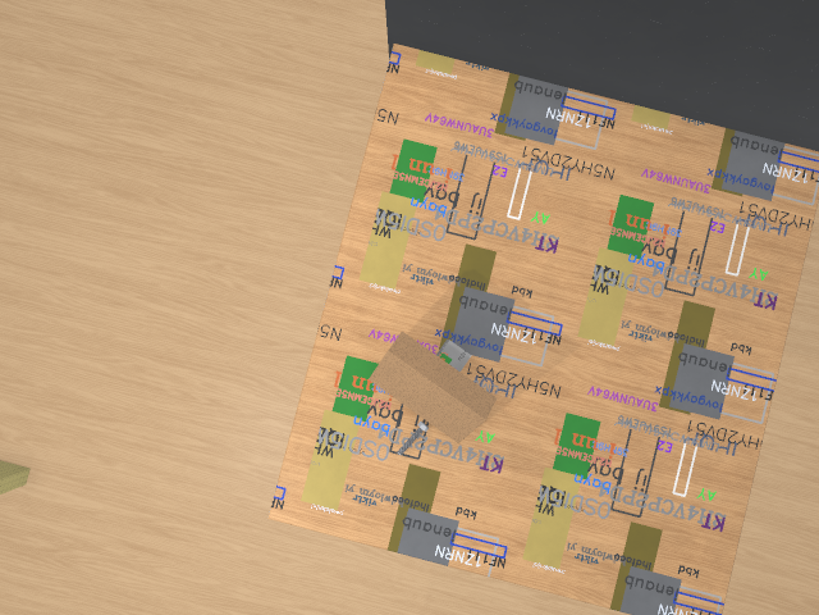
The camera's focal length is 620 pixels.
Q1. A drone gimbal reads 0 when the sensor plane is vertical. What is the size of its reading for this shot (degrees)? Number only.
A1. 88

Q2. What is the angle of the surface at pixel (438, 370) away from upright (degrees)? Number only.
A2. 53

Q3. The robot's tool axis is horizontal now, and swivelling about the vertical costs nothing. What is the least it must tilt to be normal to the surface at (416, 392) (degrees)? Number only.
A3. 37

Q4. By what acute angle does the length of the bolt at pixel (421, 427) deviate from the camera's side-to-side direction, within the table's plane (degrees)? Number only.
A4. 48

